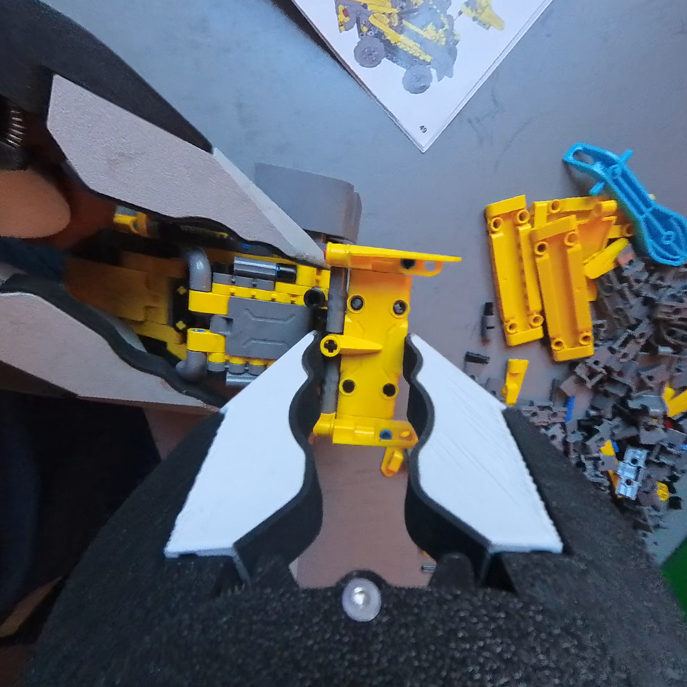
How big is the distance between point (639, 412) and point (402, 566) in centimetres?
20.9

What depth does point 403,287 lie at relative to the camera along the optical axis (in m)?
0.136

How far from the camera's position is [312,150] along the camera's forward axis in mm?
214

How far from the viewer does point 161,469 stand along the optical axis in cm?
7.7

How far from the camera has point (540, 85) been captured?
20.7 cm

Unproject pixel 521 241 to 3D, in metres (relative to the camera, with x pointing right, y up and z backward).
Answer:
(0.108, 0.060, -0.215)

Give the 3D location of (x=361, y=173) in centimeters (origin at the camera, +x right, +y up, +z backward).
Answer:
(1.1, 9.8, -21.7)

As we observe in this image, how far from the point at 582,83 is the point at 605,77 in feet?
0.042

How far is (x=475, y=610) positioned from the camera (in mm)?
46

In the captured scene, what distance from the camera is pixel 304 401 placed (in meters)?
0.101

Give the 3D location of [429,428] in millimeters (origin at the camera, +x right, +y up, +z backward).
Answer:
(22, -22, -88)

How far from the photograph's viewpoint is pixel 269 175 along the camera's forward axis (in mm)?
163

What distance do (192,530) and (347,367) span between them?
0.084 m

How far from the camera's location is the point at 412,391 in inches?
4.09

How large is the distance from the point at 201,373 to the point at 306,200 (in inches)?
3.47

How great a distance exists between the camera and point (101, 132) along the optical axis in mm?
112

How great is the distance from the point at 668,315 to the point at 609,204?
85 millimetres

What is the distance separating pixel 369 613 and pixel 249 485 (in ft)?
0.115
